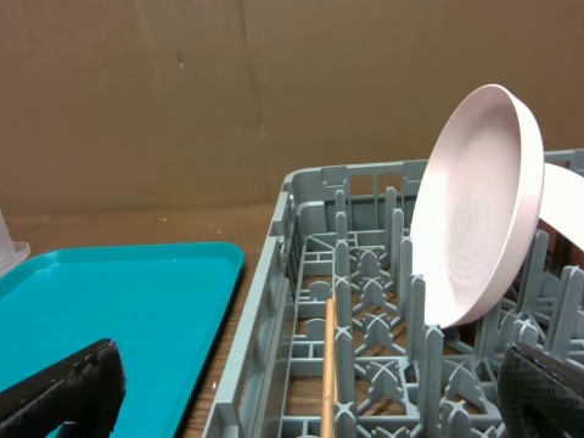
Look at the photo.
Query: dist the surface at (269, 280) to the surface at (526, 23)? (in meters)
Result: 0.484
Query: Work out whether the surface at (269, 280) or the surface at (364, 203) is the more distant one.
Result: surface at (364, 203)
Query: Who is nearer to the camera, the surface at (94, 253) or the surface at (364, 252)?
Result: surface at (364, 252)
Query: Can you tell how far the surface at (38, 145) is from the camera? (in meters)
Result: 0.653
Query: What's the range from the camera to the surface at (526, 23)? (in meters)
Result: 0.497
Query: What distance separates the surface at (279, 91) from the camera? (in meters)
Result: 0.571
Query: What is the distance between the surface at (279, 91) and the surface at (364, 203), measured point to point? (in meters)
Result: 0.213
